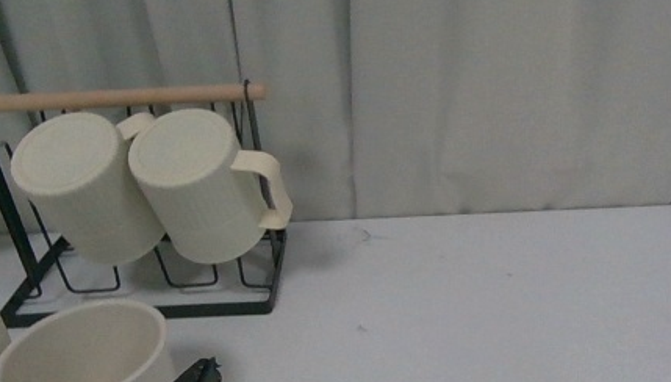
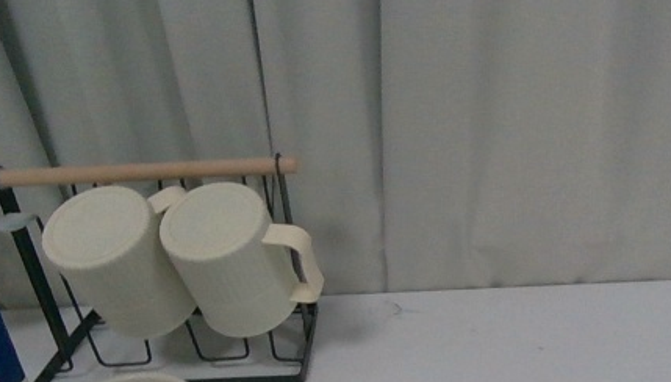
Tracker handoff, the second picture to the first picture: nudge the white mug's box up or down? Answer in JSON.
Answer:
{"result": "up"}
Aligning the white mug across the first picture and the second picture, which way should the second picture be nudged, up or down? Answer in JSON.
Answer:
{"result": "up"}
